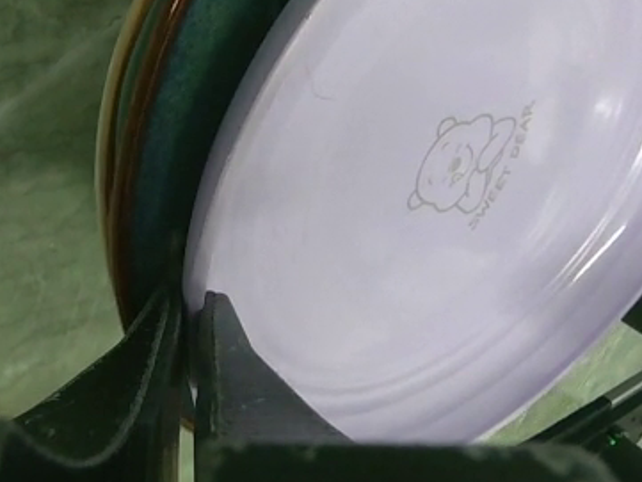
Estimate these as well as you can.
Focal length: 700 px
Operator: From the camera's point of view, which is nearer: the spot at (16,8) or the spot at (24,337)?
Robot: That's the spot at (16,8).
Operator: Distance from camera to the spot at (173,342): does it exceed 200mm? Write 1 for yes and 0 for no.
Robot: 0
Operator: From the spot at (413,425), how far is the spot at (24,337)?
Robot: I get 130mm.
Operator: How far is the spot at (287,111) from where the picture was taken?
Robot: I'd estimate 146mm.
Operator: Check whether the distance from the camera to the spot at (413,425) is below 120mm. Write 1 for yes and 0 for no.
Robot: 0
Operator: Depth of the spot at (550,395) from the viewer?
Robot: About 501mm.
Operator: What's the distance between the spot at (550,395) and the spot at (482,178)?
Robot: ~332mm
